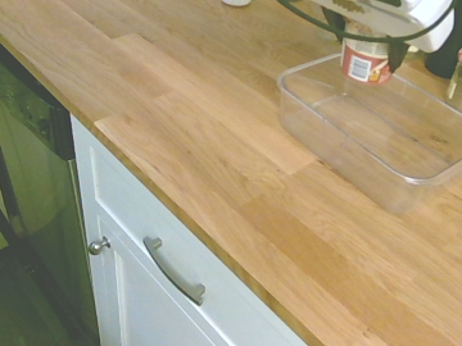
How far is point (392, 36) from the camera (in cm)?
56.1
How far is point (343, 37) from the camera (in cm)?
64.4
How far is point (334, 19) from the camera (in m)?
0.62
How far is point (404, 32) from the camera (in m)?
0.52
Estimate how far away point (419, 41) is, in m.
0.52
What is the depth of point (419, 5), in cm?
46.4
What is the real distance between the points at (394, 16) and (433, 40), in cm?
4.5
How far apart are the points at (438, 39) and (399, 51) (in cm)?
8.2
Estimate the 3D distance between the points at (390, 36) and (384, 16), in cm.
4.6
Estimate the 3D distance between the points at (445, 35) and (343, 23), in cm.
14.4
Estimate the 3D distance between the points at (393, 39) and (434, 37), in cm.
7.5
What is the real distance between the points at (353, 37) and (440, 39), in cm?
16.9
